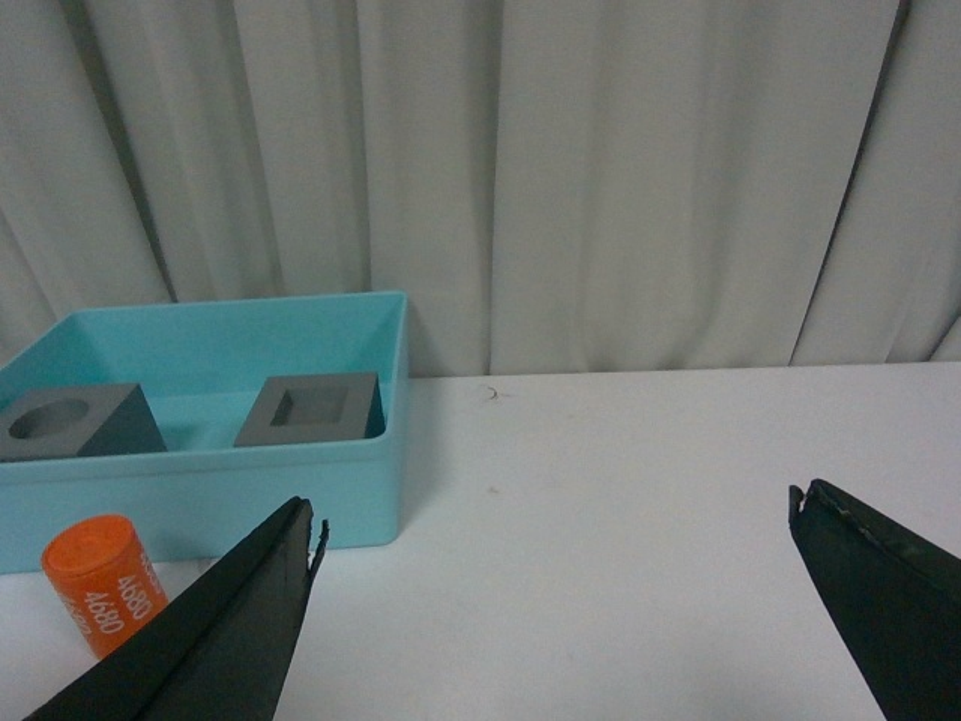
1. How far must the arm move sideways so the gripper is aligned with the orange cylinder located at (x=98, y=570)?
Roughly 21.4 cm to the left for the orange cylinder located at (x=98, y=570).
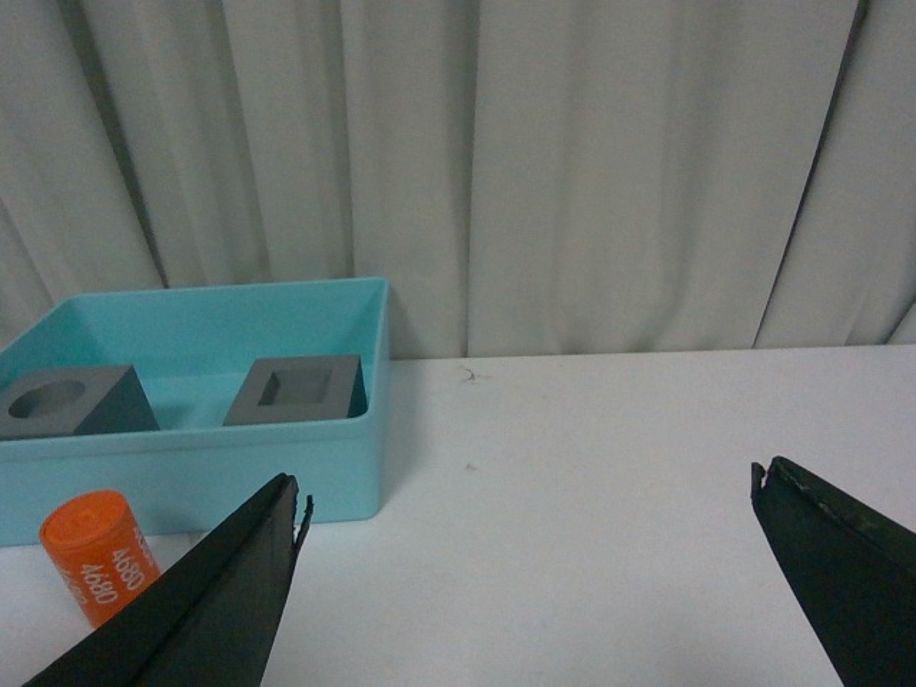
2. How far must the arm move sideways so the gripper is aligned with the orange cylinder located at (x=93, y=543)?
Roughly 21.4 cm to the left for the orange cylinder located at (x=93, y=543).
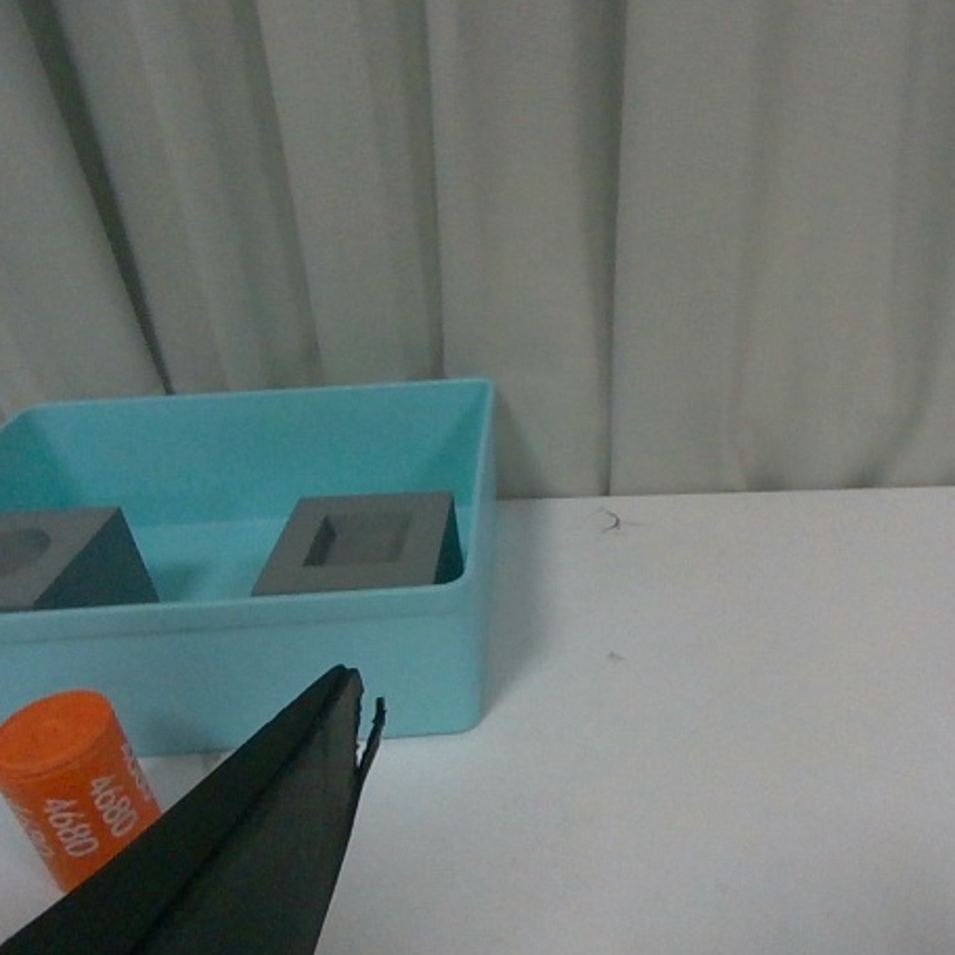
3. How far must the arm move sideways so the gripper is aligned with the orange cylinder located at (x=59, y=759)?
Roughly 21.6 cm to the left for the orange cylinder located at (x=59, y=759).
